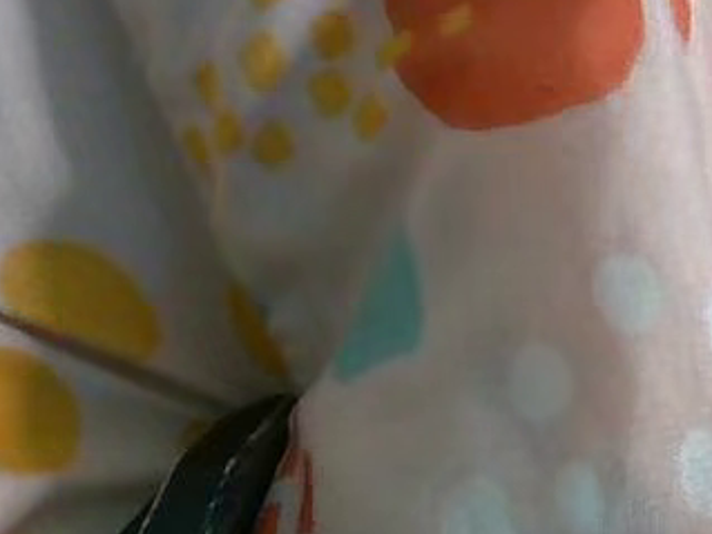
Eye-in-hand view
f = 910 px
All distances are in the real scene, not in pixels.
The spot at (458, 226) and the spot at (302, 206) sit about 22 millimeters from each other.
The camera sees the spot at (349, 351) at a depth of 92 millimeters.
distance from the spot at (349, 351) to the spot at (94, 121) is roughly 44 millimeters
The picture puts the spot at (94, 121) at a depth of 112 millimeters.
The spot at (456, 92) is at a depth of 91 millimeters.
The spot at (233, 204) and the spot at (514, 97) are 36 millimeters apart.
